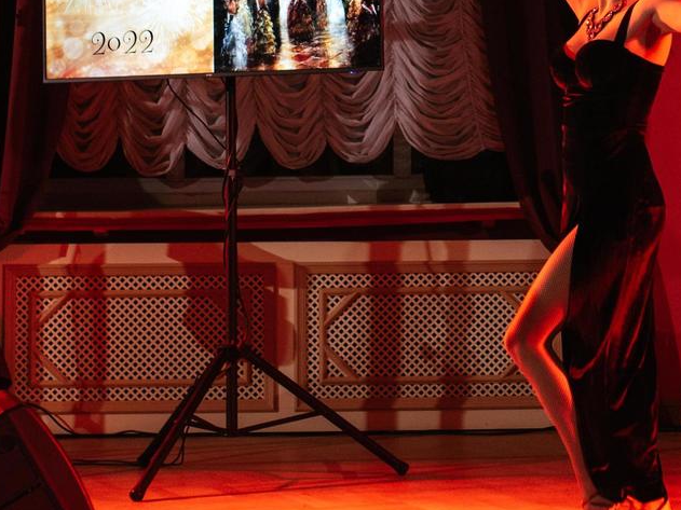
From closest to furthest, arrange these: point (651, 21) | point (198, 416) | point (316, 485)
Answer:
point (651, 21)
point (316, 485)
point (198, 416)

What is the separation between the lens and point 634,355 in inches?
138

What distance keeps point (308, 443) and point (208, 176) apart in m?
1.24

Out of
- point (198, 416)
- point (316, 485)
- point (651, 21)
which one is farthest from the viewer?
point (198, 416)

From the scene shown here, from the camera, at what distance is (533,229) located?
19.0 feet

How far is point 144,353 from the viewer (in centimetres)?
621

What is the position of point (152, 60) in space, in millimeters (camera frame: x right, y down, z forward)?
(-584, -608, 5040)

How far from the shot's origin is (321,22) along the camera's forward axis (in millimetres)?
4829

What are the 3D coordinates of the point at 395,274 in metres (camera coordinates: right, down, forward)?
(0.21, 0.07, 6.05)

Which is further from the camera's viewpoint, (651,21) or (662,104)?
(662,104)

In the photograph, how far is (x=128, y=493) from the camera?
468 cm

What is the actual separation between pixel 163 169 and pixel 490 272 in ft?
4.41

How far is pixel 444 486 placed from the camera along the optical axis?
4.62 meters

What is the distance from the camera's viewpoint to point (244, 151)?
630cm

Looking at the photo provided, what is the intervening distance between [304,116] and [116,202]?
84 cm

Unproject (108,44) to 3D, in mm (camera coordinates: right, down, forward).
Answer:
(-730, -667, 5117)

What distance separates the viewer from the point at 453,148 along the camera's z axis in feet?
19.8

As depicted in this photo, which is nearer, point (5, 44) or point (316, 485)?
point (316, 485)

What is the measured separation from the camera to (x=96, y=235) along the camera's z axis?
6.32 metres

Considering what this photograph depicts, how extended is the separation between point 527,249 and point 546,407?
2.41 meters

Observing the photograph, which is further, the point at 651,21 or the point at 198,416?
the point at 198,416

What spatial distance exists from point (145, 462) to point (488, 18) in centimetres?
200

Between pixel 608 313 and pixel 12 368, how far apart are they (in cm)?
336
